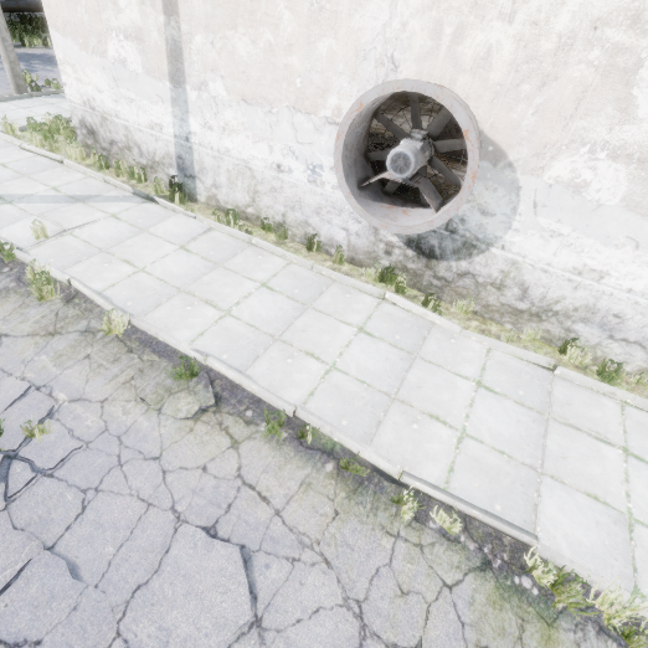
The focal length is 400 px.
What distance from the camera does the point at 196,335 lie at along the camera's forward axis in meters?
6.12

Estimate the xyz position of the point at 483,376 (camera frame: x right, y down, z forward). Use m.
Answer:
(2.46, 0.80, 6.28)

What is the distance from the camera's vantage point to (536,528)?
181 inches

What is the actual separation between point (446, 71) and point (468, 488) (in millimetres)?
5571

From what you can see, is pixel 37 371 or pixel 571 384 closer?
pixel 37 371

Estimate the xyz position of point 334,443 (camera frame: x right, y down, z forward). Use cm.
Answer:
(12, 149, 507)

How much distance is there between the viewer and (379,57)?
5811mm

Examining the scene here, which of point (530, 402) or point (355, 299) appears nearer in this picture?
point (530, 402)

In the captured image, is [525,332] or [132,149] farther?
[132,149]

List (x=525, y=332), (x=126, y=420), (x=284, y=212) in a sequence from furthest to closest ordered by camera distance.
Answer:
(x=284, y=212) → (x=525, y=332) → (x=126, y=420)

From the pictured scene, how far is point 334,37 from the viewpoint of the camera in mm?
5942

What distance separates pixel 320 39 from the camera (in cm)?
604

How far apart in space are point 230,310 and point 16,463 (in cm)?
340

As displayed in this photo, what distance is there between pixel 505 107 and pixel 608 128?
1280 mm

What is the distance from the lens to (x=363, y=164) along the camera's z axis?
6917 millimetres

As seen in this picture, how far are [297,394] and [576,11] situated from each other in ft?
19.0

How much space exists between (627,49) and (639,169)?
144 centimetres

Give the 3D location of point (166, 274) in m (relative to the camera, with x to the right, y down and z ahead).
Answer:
(-2.88, -0.91, 7.13)

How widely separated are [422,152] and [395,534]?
5.18 m

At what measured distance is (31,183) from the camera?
9028mm

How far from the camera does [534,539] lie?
440cm

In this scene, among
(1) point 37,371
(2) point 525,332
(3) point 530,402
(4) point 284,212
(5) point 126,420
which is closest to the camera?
(5) point 126,420

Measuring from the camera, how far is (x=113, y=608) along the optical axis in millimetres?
3575
